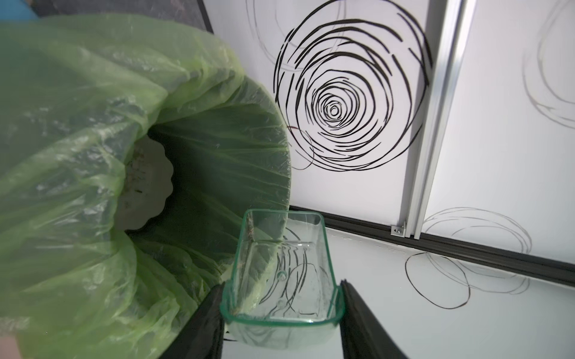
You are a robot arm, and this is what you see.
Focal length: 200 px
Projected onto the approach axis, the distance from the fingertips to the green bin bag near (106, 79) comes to 1.7 in.
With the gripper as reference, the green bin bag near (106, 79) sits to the left.
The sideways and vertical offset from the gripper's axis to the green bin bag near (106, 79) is 3.4 in to the left and 3.3 in up.
